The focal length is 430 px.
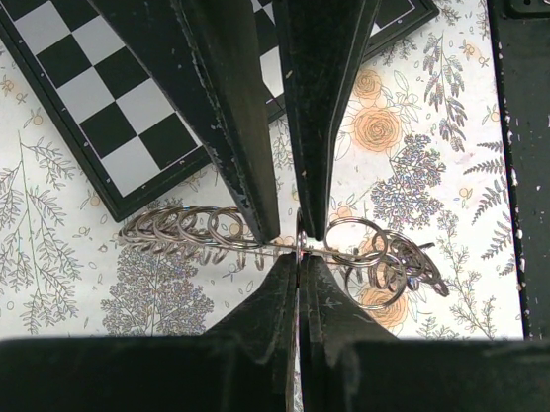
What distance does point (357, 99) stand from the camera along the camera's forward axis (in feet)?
1.193

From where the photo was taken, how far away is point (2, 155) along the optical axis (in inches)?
14.94

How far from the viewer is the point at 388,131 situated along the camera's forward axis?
35.7cm

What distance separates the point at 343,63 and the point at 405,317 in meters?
0.293

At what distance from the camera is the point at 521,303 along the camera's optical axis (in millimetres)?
332

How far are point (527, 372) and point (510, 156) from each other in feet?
1.213

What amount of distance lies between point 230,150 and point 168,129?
262 millimetres

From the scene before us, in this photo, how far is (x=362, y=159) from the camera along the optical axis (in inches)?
14.01

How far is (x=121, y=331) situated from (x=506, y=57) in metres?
0.401

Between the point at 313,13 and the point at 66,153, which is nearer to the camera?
the point at 313,13

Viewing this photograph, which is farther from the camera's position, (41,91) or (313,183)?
(41,91)

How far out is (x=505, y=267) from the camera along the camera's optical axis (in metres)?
0.334

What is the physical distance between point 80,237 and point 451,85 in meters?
0.340

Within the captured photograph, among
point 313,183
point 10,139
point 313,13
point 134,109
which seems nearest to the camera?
point 313,13

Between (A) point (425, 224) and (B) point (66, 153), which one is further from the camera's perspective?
(B) point (66, 153)

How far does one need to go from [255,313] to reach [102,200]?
0.947 ft

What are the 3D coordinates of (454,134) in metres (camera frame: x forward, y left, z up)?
(0.353, -0.154, 0.061)

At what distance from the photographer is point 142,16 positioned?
0.080 metres

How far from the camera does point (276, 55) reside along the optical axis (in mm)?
352

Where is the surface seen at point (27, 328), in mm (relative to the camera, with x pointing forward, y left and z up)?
(358, 199, -99)

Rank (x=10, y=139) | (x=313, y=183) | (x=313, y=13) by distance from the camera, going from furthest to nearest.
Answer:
(x=10, y=139) > (x=313, y=183) > (x=313, y=13)

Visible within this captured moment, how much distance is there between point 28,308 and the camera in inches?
14.16

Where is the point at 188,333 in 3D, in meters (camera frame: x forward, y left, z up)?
(0.347, 0.069, -0.103)
